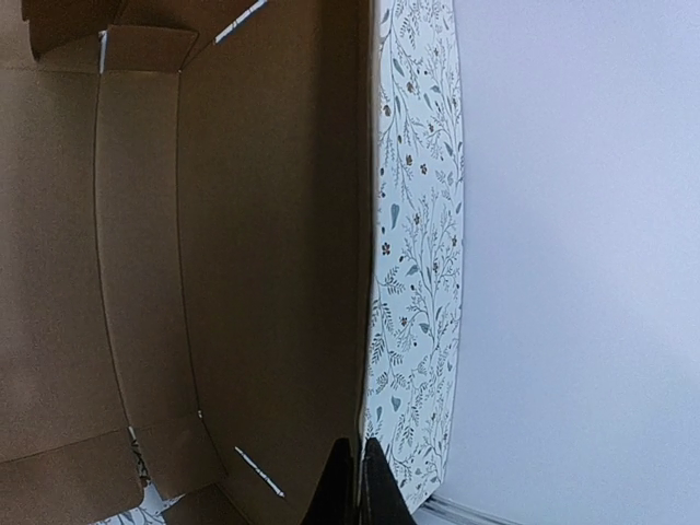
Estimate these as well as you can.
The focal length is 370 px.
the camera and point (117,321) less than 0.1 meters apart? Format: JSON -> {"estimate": false}
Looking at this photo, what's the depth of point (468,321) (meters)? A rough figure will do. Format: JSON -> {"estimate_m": 0.63}
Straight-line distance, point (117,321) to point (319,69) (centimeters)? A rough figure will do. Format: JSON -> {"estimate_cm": 20}
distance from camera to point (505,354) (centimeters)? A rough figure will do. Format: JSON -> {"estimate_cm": 59}
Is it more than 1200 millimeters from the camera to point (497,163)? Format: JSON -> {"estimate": false}
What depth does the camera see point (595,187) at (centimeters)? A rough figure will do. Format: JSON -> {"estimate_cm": 48}
